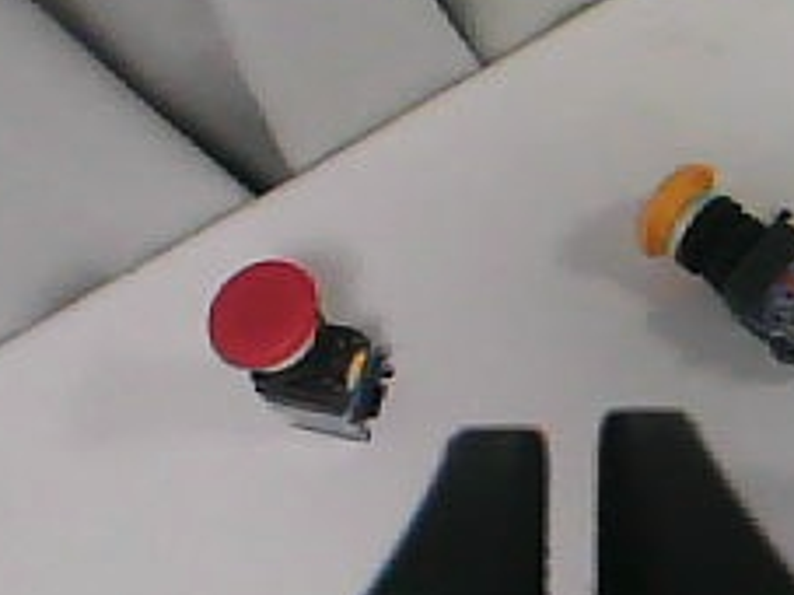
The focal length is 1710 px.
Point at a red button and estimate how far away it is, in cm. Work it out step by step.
Location: (264, 309)
Edge pixels: (262, 260), (262, 369)
Apparent size = 369 - 260 = 109 px
Real size ≈ 3.6 cm
Distance from the camera = focal length × real size / apparent size = 1710 × 3.6 / 109 = 56.5 cm
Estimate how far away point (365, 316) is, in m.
0.641
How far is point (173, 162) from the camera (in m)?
0.645
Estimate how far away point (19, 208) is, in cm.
62.2
